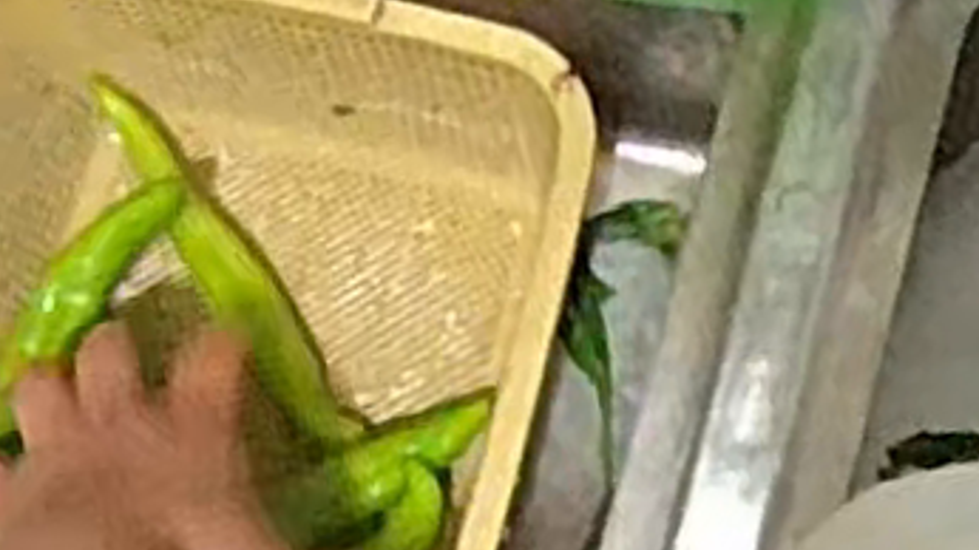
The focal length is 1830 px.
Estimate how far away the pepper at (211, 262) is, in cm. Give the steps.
Edges: (97, 74), (347, 445)
True size ≈ 15.7 cm
Apparent size = √((347 − 97)² + (445 − 74)²) = 447 px
Depth = focal length × true size ÷ apparent size = 1830 × 15.7 ÷ 447 = 64.3 cm
